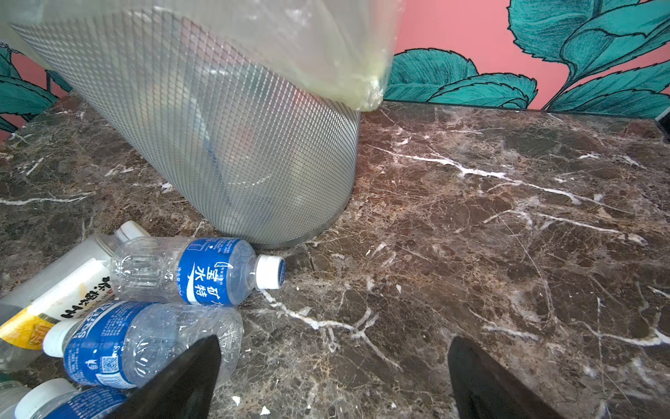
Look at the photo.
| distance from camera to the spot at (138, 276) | 9 inches. |
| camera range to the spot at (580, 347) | 8 inches. |
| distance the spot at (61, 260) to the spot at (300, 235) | 9 inches. |
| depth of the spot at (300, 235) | 11 inches. |
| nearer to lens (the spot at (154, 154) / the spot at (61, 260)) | The spot at (154, 154). |
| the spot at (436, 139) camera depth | 14 inches. |
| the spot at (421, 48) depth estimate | 16 inches. |
